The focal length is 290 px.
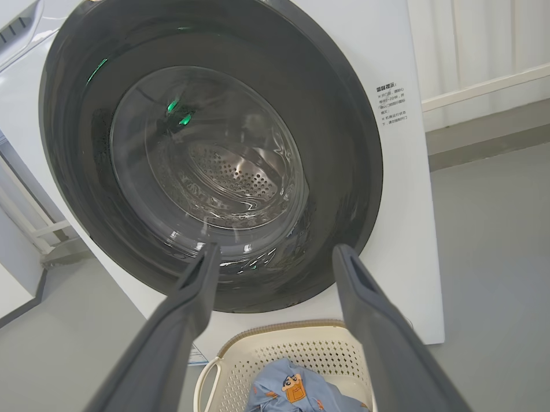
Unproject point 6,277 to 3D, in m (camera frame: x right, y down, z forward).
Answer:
(-1.133, 0.304, 1.143)

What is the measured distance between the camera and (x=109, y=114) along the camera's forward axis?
377 mm

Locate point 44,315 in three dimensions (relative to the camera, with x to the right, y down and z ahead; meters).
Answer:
(-0.936, 0.448, 1.116)

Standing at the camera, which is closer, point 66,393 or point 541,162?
point 66,393

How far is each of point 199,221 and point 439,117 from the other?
1.086 m

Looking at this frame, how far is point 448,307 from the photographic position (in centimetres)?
58.6

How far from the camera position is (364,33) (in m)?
0.293

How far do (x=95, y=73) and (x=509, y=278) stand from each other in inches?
32.03

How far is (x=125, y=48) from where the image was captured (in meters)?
0.310

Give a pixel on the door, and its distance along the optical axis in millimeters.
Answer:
[71,170], 406 millimeters

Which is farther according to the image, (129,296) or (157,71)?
(129,296)

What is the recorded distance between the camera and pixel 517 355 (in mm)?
469

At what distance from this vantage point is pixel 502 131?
1.058m

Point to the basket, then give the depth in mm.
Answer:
(298, 351), 543 mm

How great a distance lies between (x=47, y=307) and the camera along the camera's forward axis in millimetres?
1166

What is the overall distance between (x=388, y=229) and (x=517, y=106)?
1.114 meters

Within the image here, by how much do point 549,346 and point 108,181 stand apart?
760mm

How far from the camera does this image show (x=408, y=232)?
40.3 centimetres

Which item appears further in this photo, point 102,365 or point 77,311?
point 77,311
